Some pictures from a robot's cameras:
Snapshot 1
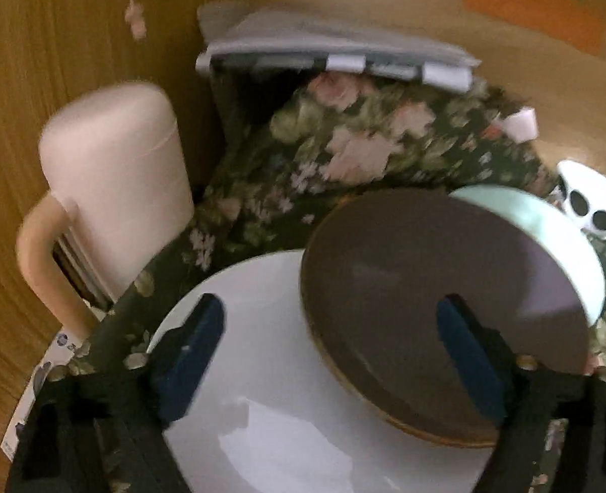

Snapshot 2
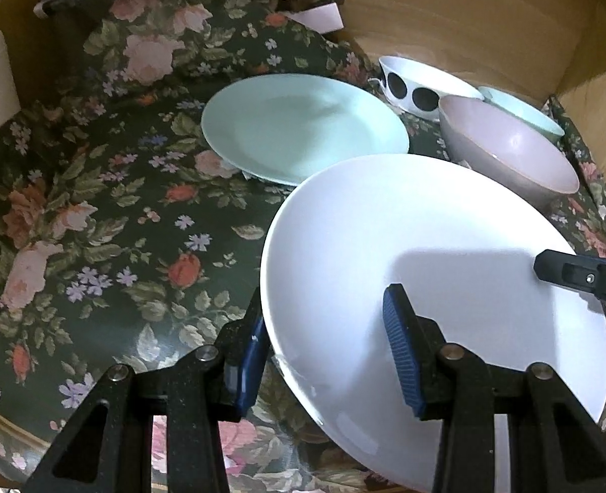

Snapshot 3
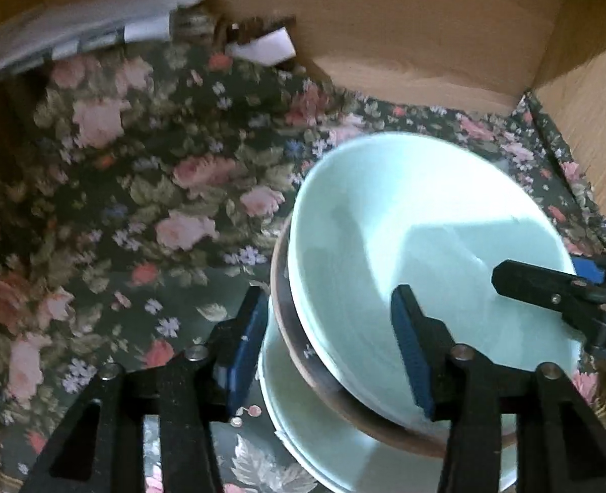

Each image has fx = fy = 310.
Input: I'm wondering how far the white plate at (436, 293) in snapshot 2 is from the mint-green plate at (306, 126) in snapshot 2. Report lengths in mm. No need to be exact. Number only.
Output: 195
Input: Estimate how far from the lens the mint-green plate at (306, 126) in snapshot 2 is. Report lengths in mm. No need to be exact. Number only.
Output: 269
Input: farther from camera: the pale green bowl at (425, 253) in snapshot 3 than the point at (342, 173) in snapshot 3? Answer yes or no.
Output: Yes.
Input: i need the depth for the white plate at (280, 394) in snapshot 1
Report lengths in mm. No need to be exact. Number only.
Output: 156
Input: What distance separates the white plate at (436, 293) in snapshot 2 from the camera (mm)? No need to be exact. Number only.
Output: 142
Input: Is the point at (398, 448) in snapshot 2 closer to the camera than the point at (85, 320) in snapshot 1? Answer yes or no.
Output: Yes.
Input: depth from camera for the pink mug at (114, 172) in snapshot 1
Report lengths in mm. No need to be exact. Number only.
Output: 117
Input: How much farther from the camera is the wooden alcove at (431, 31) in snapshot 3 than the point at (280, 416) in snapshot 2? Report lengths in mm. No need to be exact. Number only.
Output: 197
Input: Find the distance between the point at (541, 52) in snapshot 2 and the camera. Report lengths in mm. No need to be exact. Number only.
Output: 320
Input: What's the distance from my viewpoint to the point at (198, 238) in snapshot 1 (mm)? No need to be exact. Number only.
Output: 177
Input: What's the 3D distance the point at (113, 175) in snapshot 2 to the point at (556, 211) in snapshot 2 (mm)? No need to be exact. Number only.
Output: 426
